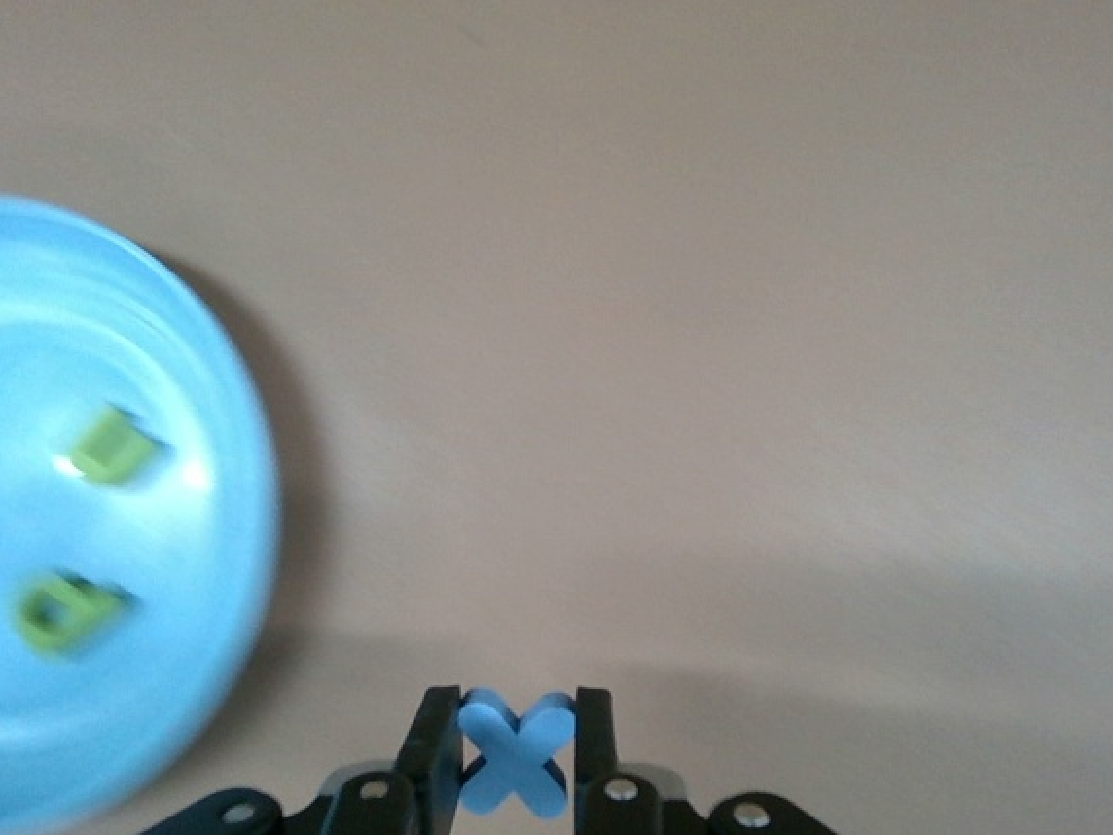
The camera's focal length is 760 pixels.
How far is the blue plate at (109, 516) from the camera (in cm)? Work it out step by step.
Actual size ≈ 17.6 cm
Opposite edges: (106, 230), (106, 804)
Size in the image = 804 - 230 = 574 px
Depth = focal length × actual size / size in the image = 760 × 17.6 / 574 = 23.3 cm
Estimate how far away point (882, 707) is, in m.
0.24
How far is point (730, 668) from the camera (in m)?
0.24
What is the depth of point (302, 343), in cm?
25.5
